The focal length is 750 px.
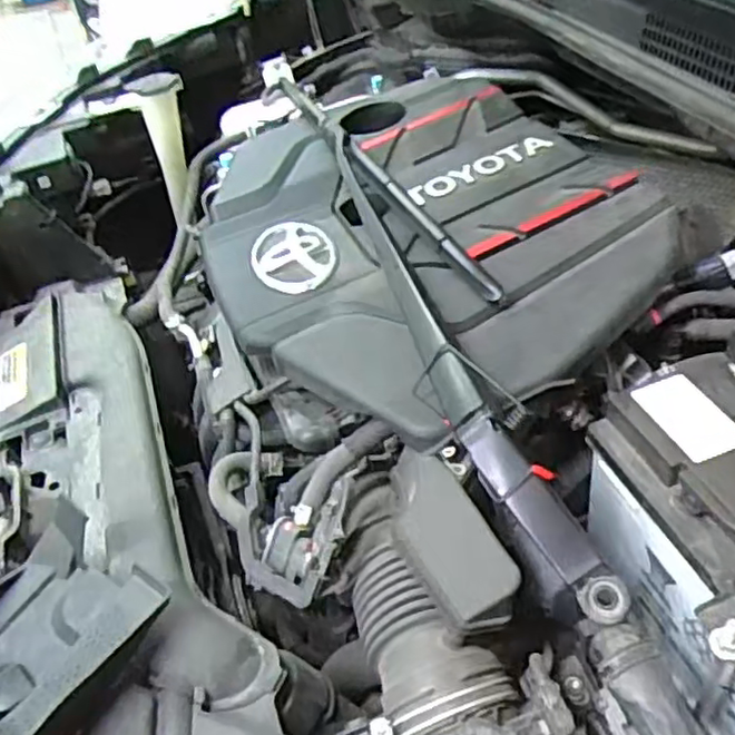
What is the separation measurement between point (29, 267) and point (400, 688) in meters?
0.695

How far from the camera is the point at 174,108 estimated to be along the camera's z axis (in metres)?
1.004

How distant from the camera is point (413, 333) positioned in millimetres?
551

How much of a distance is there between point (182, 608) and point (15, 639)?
0.116m

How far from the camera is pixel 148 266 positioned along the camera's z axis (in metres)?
1.064

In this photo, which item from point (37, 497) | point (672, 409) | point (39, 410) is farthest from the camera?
point (39, 410)

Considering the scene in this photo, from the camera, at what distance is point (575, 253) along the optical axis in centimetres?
60.4

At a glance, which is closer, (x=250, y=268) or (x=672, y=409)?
(x=672, y=409)

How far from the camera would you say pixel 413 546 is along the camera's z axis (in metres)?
0.492

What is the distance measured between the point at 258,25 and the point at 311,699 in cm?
97.8

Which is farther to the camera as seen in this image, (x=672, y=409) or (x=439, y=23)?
(x=439, y=23)

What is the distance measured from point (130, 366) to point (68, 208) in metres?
0.293

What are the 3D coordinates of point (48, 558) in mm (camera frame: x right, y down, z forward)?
(-233, 140, 547)

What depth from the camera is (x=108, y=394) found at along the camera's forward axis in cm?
73.2

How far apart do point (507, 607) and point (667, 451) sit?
5.60 inches

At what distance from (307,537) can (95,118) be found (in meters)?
0.687

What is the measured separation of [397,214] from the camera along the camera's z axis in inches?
26.86

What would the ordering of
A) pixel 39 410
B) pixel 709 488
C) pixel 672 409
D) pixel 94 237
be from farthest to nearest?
pixel 94 237, pixel 39 410, pixel 672 409, pixel 709 488

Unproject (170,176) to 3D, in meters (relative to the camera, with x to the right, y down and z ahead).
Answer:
(-0.277, -0.269, 1.054)

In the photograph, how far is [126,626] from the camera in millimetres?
490

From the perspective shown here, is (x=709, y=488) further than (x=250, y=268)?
No

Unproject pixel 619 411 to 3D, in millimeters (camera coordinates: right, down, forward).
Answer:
(171, 30, 506)

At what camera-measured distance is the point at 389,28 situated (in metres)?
1.054
